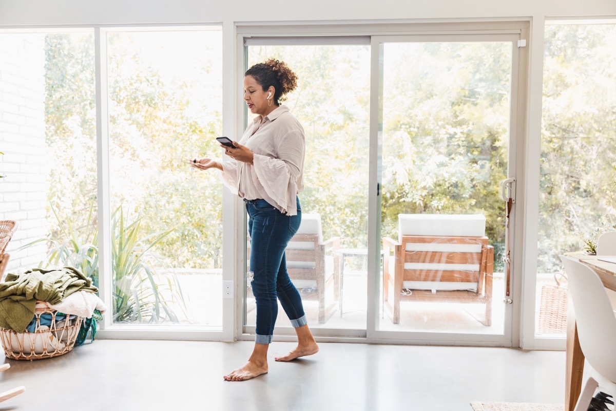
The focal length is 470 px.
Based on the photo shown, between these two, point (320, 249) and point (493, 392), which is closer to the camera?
point (493, 392)

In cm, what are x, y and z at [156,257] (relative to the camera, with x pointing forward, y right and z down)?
(310, -100, 34)

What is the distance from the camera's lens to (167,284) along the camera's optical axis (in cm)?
312

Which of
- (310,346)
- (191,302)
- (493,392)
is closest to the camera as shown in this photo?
(493,392)

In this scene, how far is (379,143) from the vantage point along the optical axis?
2961mm

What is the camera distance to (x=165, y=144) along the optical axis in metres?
3.07

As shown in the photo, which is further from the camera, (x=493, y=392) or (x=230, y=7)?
(x=230, y=7)

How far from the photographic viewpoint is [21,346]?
257 centimetres

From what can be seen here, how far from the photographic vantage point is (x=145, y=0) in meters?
2.87

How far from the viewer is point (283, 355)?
8.88 ft

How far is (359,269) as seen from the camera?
3018 mm

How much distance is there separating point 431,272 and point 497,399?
0.95 m

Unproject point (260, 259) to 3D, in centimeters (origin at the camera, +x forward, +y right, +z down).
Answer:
(236, -24, 27)

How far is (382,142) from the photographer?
2.97 metres

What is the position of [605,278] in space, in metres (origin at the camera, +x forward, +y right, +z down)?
(1.65, 1.05, 0.26)

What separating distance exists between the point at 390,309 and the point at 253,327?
0.88 m

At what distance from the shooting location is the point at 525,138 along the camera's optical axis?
113 inches

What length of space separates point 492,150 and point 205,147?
5.99 ft

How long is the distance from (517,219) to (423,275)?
673 mm

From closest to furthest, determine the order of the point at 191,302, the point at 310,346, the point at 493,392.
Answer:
the point at 493,392 < the point at 310,346 < the point at 191,302

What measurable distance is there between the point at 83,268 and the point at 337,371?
1799mm

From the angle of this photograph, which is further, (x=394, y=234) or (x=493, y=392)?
(x=394, y=234)

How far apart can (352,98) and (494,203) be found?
3.63 ft
